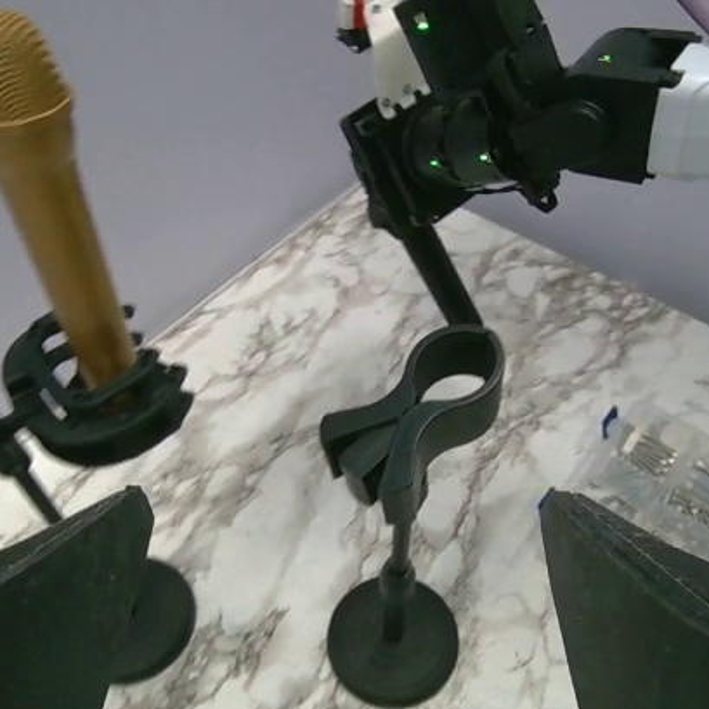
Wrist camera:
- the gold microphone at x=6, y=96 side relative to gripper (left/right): left
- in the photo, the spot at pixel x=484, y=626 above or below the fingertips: below
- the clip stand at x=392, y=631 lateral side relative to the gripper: right
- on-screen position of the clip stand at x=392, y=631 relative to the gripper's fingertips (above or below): below
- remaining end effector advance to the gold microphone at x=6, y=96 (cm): 18.5
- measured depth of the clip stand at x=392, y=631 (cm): 53.4
